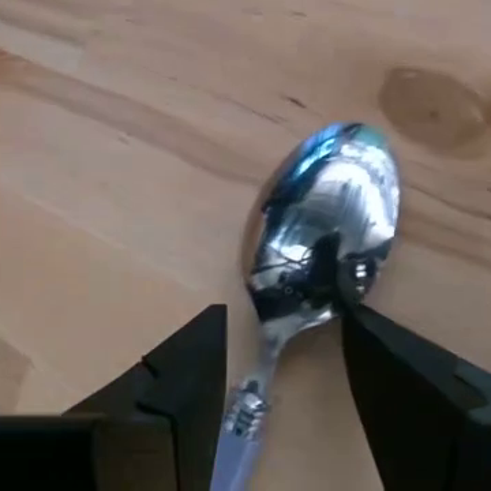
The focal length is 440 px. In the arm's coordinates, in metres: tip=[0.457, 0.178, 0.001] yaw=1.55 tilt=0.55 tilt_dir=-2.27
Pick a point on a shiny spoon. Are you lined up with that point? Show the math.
Shiny spoon: pixel (330, 220)
Where the gripper would land: (292, 320)
Offset right in the image ≈ 0.010 m
Offset up in the image ≈ 0.025 m
Image right, in the arm's axes = (cos(yaw), sin(yaw)) = (cos(1.55), sin(1.55)) = (0.021, 1.000)
Image up, in the arm's axes = (-sin(yaw), cos(yaw)) = (-1.000, 0.021)
Move = offset right × image right + offset up × image up = 0.010 × (0.021, 1.000) + 0.025 × (-1.000, 0.021) = (-0.025, 0.011) m
New position = tip + move = (0.457, 0.178) + (-0.025, 0.011) = (0.432, 0.189) m
Distance to move = √((-0.025)² + 0.011²) = 0.027 m
Lined up (within 0.02 m)? 0.027 ≥ 0.02, so no
